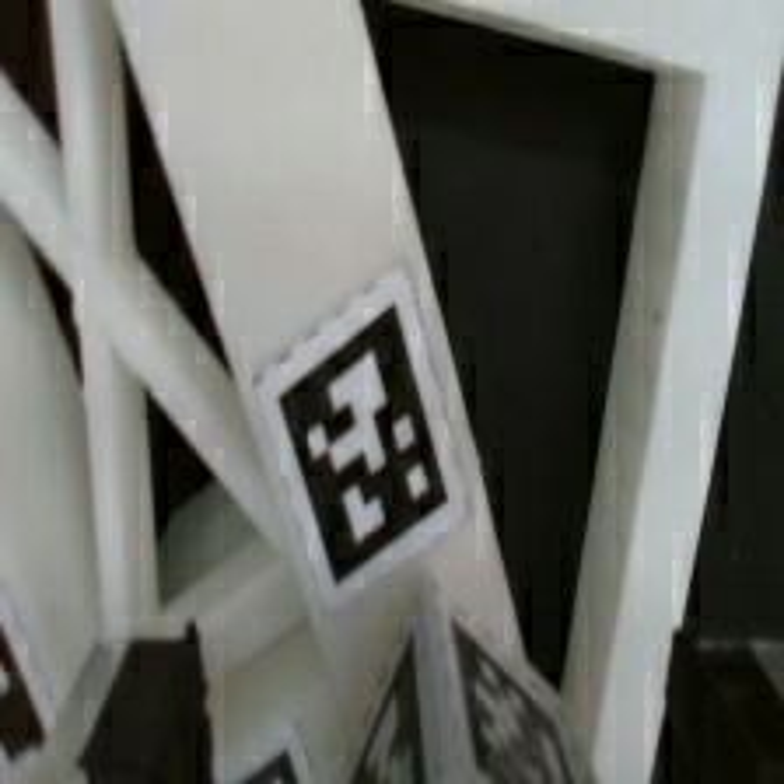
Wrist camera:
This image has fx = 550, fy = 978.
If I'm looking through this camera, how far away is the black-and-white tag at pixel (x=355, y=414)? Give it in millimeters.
about 83 millimeters

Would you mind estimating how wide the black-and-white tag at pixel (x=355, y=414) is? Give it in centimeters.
about 2.4 centimeters

